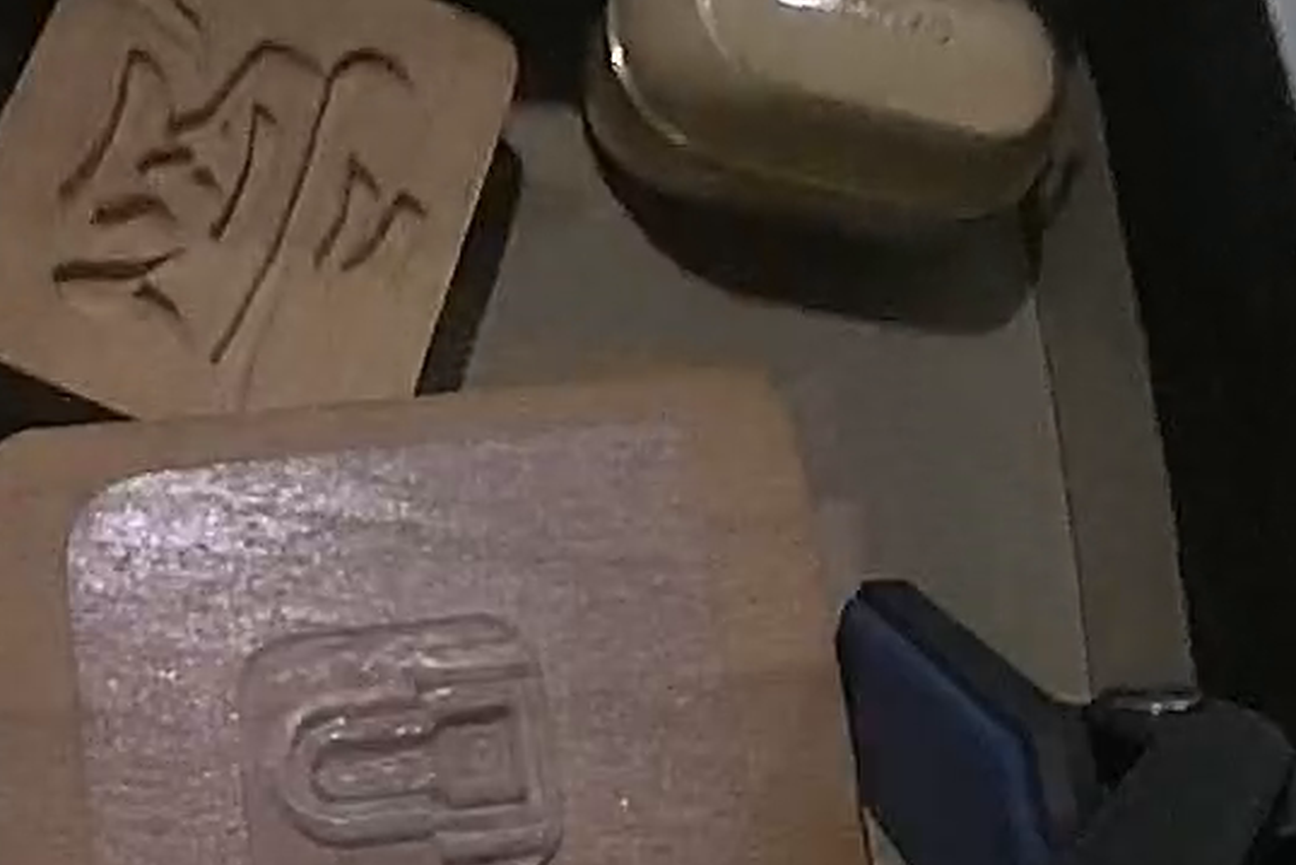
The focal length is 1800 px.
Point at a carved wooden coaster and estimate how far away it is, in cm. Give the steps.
Position in the image: (227, 181)
Opposite edges: (3, 105), (457, 274)
Size in pixels = sqrt((457 - 3)^2 + (274 - 105)^2) = 484 px
Real size: about 6.3 cm
Distance from the camera = focal length * real size / size in pixels = 1800 * 6.3 / 484 = 23.4 cm
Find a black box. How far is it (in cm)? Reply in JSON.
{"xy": [1263, 121], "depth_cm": 24.1}
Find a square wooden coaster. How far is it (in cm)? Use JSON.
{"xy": [420, 748], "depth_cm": 12.9}
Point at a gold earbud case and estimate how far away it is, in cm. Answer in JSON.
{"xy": [829, 73], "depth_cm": 24.7}
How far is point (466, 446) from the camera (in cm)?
13.9
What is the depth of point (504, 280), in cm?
26.0
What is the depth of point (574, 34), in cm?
27.5
